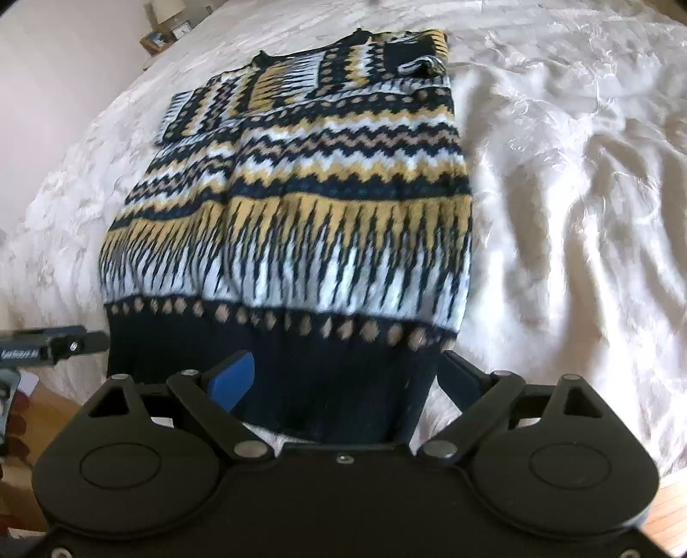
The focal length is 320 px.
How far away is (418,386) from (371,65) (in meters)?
0.339

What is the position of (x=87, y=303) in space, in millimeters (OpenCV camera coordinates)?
(-301, 23, 277)

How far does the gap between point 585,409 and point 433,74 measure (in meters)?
0.320

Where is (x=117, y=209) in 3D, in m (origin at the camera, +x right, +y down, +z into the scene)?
(-0.315, -0.102, 0.344)

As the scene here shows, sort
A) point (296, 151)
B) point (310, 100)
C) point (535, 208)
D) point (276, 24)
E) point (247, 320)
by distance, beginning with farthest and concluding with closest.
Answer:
point (276, 24)
point (310, 100)
point (296, 151)
point (247, 320)
point (535, 208)

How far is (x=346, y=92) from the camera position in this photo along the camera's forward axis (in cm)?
29.0

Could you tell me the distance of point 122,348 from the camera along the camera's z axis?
238 mm

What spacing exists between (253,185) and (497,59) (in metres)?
0.308

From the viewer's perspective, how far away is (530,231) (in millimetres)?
179

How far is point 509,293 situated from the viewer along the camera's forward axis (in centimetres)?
17.2

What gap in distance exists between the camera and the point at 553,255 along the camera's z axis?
0.169 metres

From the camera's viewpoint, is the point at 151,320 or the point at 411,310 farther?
the point at 151,320

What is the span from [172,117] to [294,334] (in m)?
0.418

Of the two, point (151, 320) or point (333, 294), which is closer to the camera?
point (333, 294)

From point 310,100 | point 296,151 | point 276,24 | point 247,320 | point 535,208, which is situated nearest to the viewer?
point 535,208

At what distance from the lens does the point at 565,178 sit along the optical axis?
0.602 feet

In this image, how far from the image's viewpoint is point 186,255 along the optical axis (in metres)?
0.241

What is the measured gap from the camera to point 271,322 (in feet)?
0.691

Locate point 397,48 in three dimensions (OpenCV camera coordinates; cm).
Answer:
(6.2, -29.1, 31.0)

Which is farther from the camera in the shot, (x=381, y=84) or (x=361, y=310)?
(x=381, y=84)

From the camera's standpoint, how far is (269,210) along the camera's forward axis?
231 mm

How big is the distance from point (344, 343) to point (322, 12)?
0.741 metres

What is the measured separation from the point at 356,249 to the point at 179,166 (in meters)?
0.269
